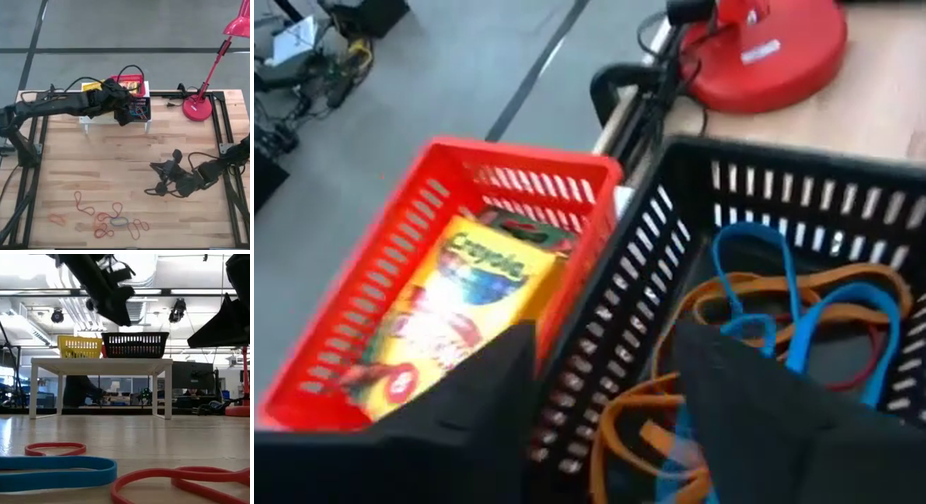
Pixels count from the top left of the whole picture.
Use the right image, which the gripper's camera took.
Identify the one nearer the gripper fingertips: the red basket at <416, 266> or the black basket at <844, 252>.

The black basket.

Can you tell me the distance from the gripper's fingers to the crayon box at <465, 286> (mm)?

103 mm.

